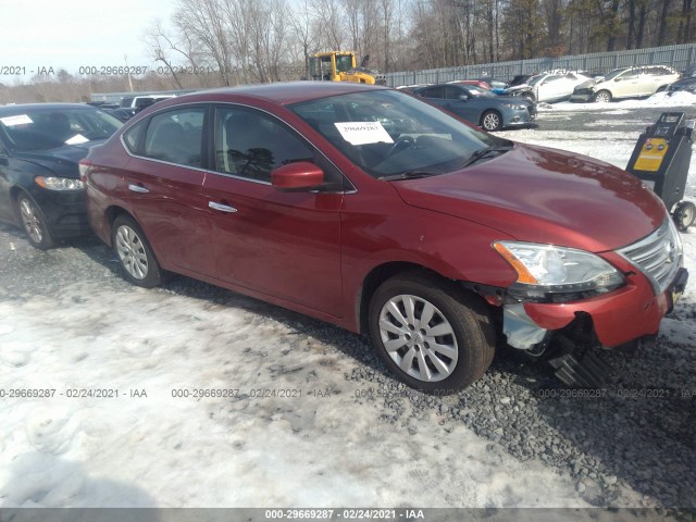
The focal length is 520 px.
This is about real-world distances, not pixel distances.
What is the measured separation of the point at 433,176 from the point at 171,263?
2.51 meters

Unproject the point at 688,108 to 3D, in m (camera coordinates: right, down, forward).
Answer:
(12.00, -5.38, 18.36)

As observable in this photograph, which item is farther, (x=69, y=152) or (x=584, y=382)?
(x=69, y=152)

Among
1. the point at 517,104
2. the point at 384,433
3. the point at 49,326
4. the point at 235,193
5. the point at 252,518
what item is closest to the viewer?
the point at 252,518

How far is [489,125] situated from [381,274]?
1437 cm

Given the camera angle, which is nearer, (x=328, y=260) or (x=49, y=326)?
(x=328, y=260)

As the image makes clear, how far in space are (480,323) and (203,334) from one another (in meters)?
2.20

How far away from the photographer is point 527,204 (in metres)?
2.72

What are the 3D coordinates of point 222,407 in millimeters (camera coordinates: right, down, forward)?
(-746, 868, 3096)

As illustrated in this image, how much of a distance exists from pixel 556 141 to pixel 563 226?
10861 millimetres

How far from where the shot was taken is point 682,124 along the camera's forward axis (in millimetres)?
5270

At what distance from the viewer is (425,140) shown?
364cm

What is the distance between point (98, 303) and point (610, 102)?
25.2 meters

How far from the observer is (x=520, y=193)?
9.40ft

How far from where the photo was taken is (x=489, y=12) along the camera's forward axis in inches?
2130

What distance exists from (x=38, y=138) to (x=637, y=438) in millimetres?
7176

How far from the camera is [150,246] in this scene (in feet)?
15.2

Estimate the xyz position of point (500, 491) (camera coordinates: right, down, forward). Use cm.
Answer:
(69, 104, 236)

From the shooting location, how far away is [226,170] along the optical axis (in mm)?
3748

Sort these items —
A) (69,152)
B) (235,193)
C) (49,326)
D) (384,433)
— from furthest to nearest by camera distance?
(69,152) > (49,326) > (235,193) > (384,433)

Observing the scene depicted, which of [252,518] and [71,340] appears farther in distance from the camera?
[71,340]

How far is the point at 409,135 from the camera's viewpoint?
3629mm

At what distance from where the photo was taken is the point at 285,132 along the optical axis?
3.44 meters
